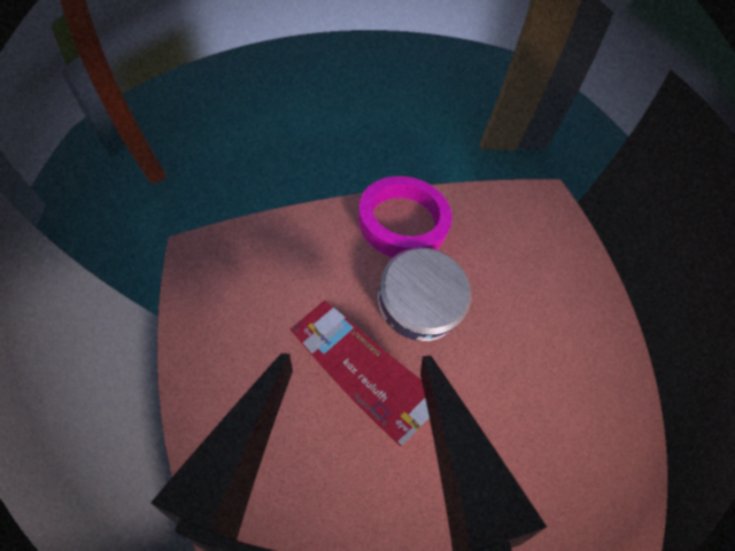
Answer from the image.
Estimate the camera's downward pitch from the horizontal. 63°
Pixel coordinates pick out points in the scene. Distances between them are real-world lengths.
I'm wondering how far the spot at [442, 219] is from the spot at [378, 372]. 17.6 cm
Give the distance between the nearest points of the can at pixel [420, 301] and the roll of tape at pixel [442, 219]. 0.4 cm
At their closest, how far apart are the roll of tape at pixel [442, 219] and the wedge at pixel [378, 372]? 7.8 cm
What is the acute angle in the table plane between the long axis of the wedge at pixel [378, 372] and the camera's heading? 49°
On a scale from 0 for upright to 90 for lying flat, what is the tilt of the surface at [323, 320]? 65°
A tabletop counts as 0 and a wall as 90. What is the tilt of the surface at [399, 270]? 0°
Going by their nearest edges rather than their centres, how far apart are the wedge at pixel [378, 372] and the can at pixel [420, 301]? 2.6 cm
